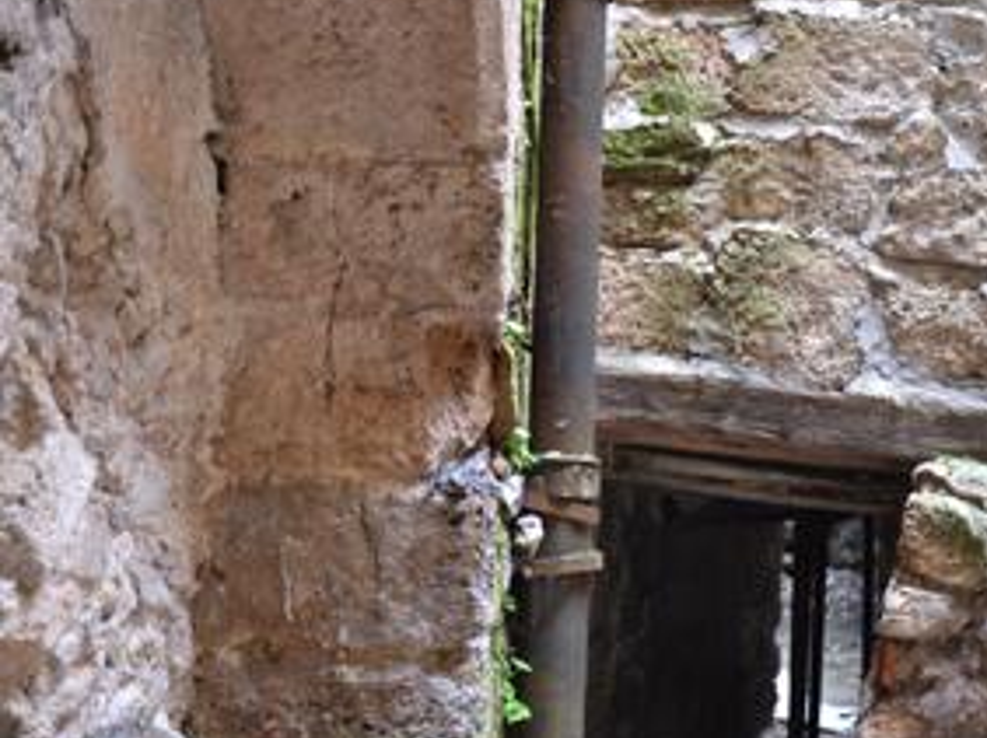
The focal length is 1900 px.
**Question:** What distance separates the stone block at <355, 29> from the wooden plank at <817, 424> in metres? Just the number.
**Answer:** 1.89

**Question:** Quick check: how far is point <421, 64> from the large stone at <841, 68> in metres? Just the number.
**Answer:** 1.79

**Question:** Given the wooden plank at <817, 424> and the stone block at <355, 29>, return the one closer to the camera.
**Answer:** stone block

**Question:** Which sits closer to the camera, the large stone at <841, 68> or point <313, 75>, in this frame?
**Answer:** point <313, 75>

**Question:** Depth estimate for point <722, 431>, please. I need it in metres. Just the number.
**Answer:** 4.48

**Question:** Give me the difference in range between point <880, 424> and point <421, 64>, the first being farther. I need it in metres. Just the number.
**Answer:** 1.55

